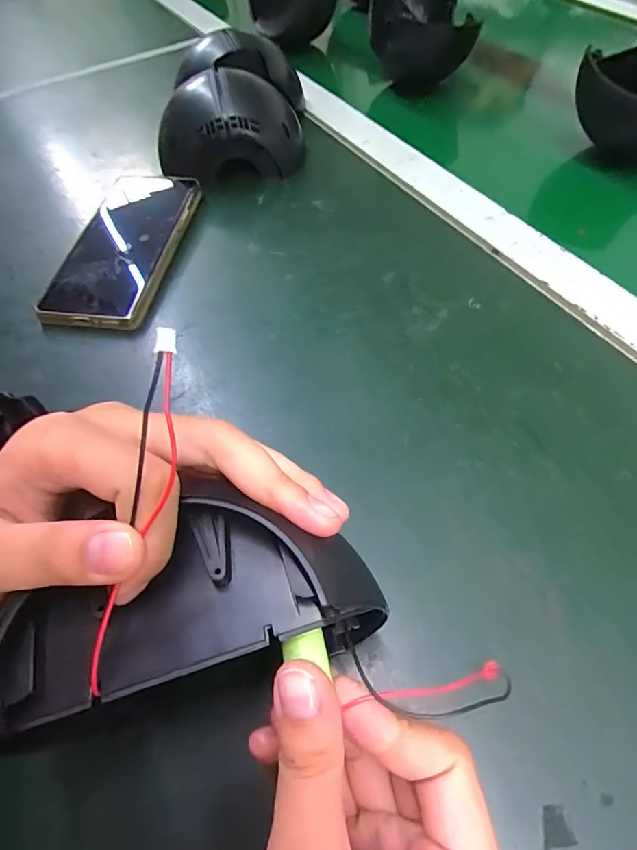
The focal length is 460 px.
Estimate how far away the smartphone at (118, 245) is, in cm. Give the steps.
Opposite edges: (155, 176), (83, 328)
Real span parallel to the image plane ≈ 12.5 cm
Span in pixels = sqrt((155 - 83)^2 + (328 - 176)^2) = 168 px
Depth = focal length * real span / span in pixels = 460 * 12.5 / 168 = 34.2 cm
